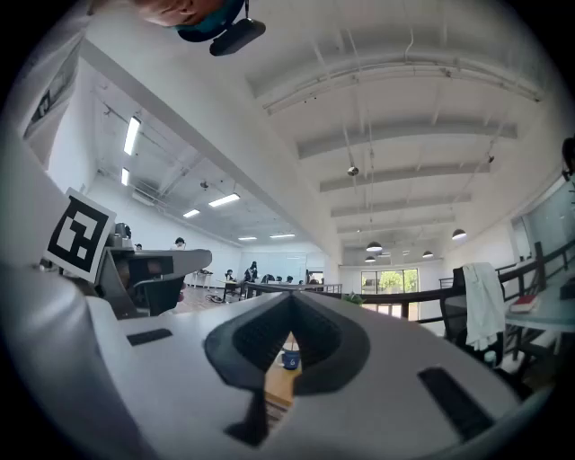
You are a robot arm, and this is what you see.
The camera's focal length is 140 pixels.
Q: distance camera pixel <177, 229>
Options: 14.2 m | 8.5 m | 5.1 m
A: 5.1 m
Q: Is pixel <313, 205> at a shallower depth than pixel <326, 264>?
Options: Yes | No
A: Yes
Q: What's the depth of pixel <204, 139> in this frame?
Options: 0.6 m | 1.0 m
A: 1.0 m
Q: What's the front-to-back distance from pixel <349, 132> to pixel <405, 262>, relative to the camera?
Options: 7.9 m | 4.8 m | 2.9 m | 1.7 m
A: 2.9 m
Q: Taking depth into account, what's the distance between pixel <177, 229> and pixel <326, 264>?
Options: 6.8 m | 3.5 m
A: 6.8 m
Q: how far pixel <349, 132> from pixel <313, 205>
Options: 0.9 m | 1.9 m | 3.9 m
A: 1.9 m
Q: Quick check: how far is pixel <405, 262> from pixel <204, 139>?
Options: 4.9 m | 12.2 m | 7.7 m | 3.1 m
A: 7.7 m
